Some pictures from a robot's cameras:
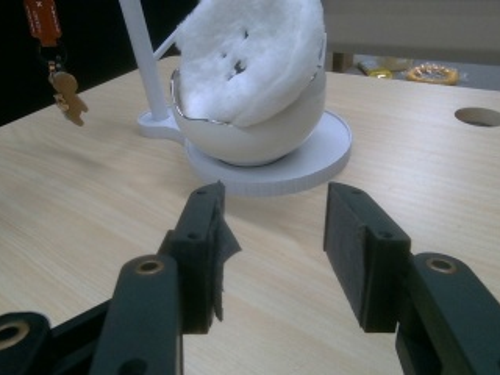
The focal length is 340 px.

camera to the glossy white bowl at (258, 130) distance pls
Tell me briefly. It's about 25.2 cm away.
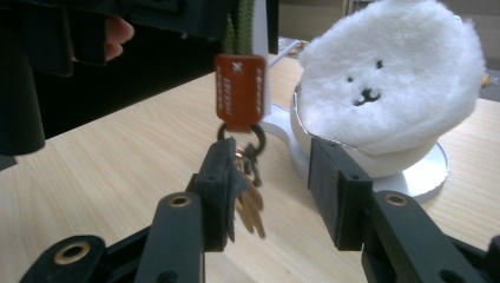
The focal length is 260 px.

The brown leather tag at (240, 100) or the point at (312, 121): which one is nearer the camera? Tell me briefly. Looks like the brown leather tag at (240, 100).
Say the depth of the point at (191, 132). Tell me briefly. The point at (191, 132) sits about 37.0 cm away.
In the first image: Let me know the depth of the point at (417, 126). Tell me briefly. About 36.9 cm from the camera.
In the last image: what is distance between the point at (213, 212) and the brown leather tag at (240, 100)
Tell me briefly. They're about 5.6 cm apart.
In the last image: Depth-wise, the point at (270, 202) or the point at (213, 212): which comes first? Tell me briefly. The point at (213, 212).
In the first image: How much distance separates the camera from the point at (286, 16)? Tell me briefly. The depth is 21.8 cm.
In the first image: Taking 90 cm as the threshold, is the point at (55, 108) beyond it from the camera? No.
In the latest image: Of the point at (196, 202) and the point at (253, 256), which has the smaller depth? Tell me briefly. Pretty sure it's the point at (196, 202).
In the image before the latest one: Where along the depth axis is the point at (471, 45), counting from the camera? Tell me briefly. Roughly 137.9 cm.
